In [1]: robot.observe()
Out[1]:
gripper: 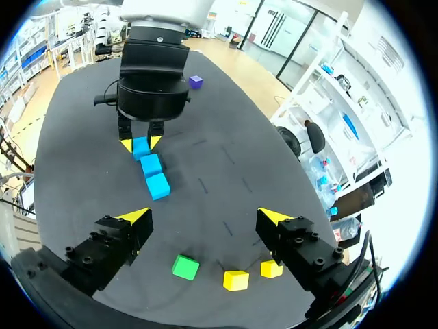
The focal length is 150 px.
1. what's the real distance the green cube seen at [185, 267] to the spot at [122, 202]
I get 144 mm.
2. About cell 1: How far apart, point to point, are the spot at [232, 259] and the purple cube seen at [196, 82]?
~437 mm
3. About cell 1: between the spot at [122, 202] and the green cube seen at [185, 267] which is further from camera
The spot at [122, 202] is the farther one.
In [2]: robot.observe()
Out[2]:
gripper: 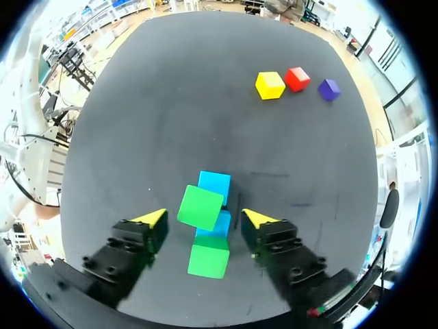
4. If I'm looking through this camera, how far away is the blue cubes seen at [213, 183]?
It's roughly 137 mm from the lens.
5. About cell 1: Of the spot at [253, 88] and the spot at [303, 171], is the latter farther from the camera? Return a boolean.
false
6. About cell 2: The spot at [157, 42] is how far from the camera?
It's roughly 238 mm from the lens.
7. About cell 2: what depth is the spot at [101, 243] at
About 152 mm.
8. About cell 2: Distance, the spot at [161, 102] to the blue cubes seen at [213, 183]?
They're about 143 mm apart.
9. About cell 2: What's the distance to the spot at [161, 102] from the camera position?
Estimated at 194 mm.
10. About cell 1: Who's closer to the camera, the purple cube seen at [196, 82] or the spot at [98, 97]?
It's the spot at [98, 97].
